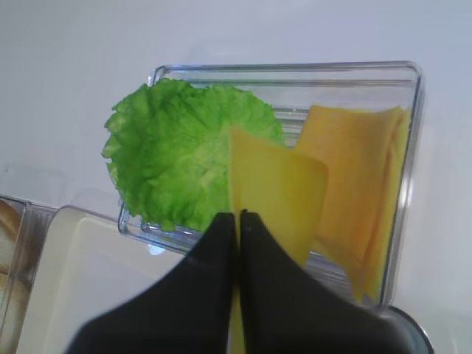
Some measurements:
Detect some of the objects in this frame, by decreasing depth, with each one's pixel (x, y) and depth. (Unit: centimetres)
- clear plastic tray: [35, 220]; 38.7 cm
- bread bun: [9, 219]; 38.5 cm
- white cutting board: [87, 268]; 37.9 cm
- bread bun: [14, 316]; 37.2 cm
- green lettuce leaf: [167, 147]; 28.2 cm
- clear plastic tray: [291, 90]; 26.4 cm

